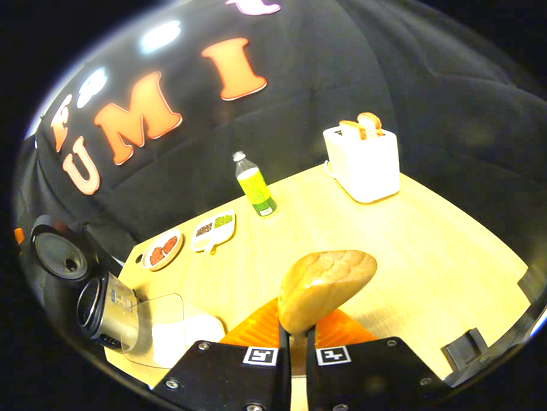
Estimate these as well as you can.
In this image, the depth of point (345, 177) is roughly forty-five centimetres.
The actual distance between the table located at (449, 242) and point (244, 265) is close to forty-two centimetres.
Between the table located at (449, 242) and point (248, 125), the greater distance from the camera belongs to point (248, 125).
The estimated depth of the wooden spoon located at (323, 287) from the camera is seven centimetres.
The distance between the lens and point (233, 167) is seventy-one centimetres.
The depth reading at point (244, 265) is forty-one centimetres.
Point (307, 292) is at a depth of seven centimetres.
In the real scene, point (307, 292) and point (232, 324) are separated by thirty centimetres, point to point.
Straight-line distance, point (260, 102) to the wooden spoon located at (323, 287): sixty-nine centimetres.
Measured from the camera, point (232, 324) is twenty-eight centimetres away.
